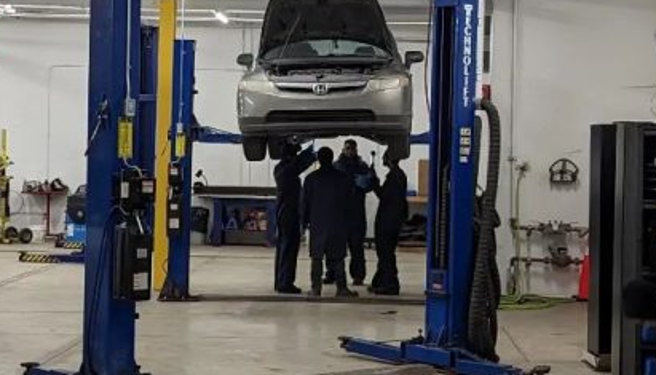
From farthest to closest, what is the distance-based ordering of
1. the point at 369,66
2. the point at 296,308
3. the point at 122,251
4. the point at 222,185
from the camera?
the point at 222,185 → the point at 296,308 → the point at 369,66 → the point at 122,251

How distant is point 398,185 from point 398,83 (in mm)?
3383

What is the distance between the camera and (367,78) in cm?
1078

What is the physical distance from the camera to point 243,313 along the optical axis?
12.5 m

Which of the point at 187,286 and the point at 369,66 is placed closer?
the point at 369,66

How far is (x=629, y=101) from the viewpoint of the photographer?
16.6m

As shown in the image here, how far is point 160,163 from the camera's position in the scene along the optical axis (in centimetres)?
1275

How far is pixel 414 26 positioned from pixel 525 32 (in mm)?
4666

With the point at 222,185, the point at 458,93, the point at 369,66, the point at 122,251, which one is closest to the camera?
the point at 122,251

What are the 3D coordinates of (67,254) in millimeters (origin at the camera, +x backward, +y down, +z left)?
(-18529, 1060, 4122)

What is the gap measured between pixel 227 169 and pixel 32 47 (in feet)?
15.1

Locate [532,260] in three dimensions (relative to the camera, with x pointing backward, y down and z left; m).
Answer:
(-15.82, 0.97, -2.70)

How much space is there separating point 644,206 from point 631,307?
640 millimetres

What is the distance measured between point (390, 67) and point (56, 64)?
13.6 metres

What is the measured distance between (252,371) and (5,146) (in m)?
15.0

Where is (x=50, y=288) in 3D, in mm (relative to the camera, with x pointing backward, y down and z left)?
(-14382, 1234, 3415)

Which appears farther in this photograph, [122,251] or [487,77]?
[487,77]

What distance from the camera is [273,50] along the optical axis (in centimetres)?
1138

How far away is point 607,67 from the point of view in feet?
54.5

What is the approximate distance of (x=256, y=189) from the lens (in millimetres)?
21970

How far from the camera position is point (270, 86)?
1091 cm

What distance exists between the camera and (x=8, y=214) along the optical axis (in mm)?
22388

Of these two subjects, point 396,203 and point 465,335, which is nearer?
point 465,335
